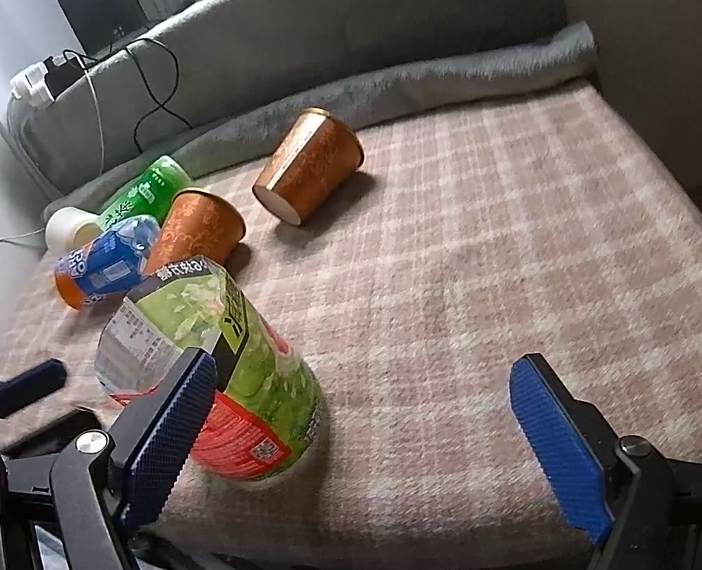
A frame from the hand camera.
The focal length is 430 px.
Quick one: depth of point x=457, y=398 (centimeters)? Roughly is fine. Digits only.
21
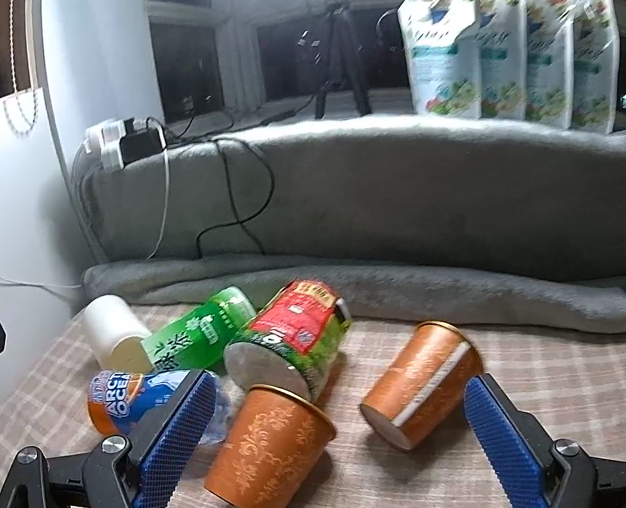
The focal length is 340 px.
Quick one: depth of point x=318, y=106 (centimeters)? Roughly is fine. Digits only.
44
